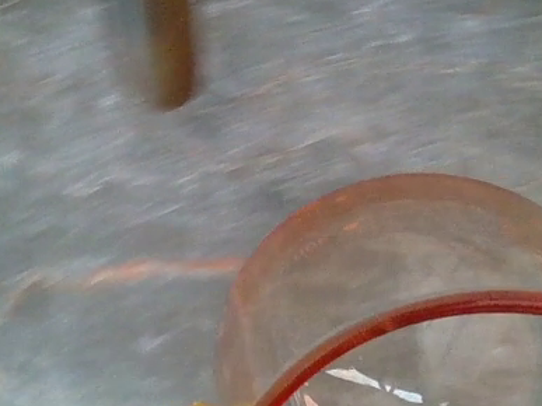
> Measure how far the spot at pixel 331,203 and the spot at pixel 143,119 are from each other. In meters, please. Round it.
0.07m
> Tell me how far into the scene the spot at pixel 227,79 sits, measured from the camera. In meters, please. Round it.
Around 0.18m.
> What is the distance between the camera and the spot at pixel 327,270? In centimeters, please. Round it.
18cm from the camera.
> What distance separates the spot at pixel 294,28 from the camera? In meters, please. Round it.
Looks like 0.18m.
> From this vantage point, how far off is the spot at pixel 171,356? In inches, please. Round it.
The camera is 7in from the spot at pixel 171,356.
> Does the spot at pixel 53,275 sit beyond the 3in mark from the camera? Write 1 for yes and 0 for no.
1
